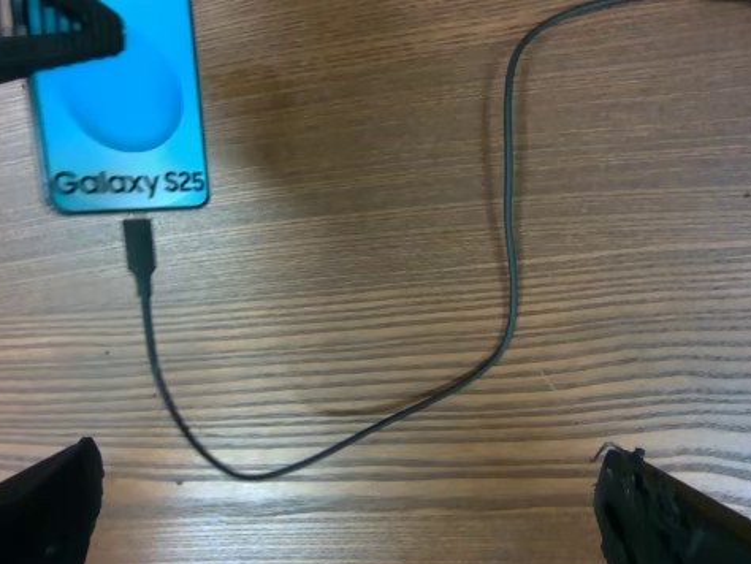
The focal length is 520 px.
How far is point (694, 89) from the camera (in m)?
0.26
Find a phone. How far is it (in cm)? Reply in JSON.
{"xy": [118, 111], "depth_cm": 20.8}
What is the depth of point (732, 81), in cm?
25.7
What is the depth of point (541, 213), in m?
0.28
